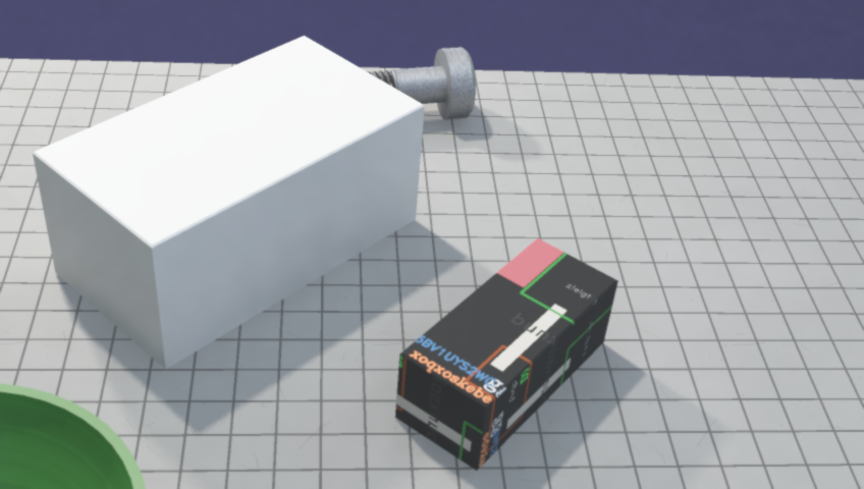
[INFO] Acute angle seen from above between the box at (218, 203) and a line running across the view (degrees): 47
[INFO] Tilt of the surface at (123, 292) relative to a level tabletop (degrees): 90
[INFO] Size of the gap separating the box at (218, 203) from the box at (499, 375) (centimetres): 7.4
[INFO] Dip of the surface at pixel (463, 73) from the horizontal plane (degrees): 42
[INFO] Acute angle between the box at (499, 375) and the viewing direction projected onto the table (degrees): 35
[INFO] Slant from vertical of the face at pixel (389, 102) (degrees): 90
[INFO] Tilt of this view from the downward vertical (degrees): 50
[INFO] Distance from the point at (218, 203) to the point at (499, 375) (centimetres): 12.8
